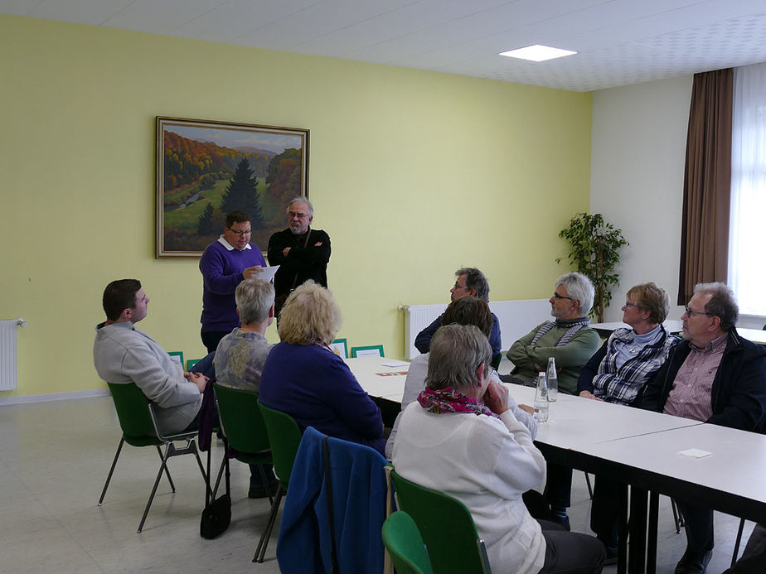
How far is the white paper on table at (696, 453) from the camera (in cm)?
272.9
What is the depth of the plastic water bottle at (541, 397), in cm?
325.0
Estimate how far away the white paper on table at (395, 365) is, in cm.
481.2
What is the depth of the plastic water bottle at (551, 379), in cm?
360.0
